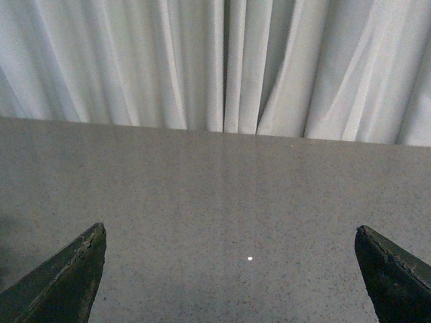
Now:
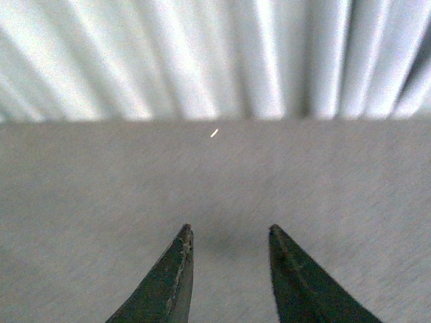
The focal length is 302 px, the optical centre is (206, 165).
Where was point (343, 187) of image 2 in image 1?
[210, 165]
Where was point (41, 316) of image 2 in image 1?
out of view
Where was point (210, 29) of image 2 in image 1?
[139, 57]
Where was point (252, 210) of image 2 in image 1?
[143, 173]
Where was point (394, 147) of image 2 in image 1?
[250, 148]
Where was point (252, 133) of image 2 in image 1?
[160, 134]
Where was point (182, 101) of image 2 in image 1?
[113, 109]
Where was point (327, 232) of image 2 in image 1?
[190, 185]
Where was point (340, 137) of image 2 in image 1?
[218, 140]
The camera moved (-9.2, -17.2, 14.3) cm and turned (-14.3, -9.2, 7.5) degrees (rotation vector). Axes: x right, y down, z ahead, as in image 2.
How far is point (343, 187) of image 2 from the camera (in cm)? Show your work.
Match in image 1: (210, 165)
Lens distortion: small
Corrected for the turn = (210, 165) rotated by (14.3, 9.2, -7.5) degrees = (255, 84)
Disparity in y = 84 - 187 = -103 px
Pixels from centre = 84 - 165 = -81 px
Depth = (focal length * move down - pixels from centre * move ahead) / disparity = (302 * (-17.2) - (-81) * 14.3) / (-103) = (-5194.4 - (-1158.3)) / (-103) = -4036.1 / (-103) = 39.2 cm
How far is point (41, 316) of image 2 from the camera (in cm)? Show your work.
Match in image 1: out of view, so can't triangulate
Depth by eye ~ 36.7 cm
